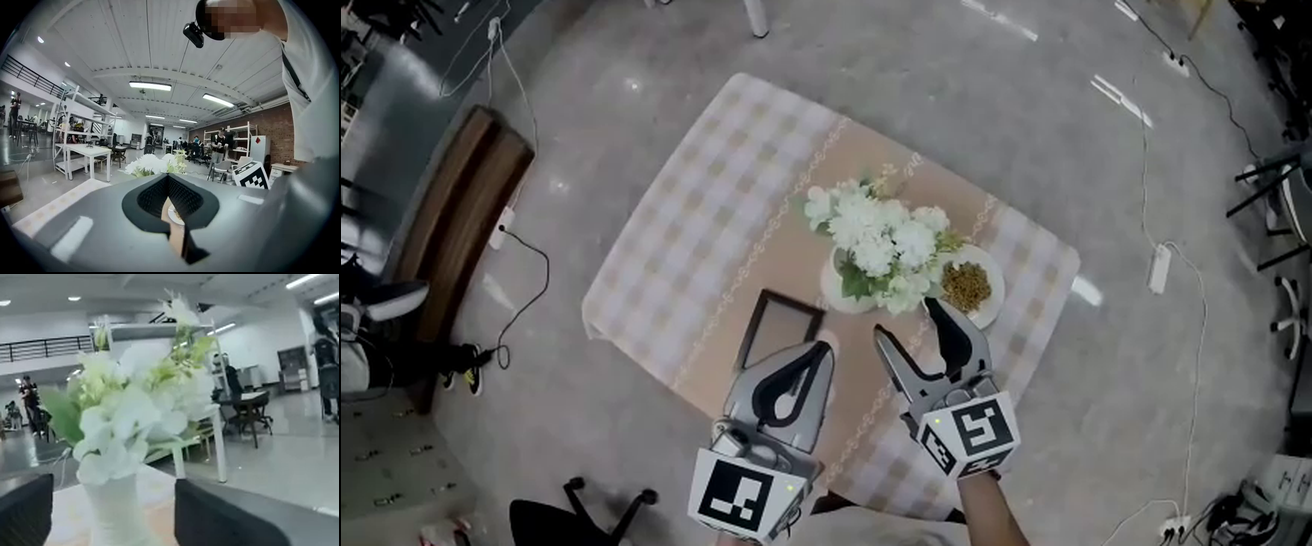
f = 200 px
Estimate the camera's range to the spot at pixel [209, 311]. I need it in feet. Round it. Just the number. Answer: 19
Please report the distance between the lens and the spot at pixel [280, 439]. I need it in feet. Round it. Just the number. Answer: 9
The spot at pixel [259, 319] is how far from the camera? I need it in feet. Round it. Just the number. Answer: 17
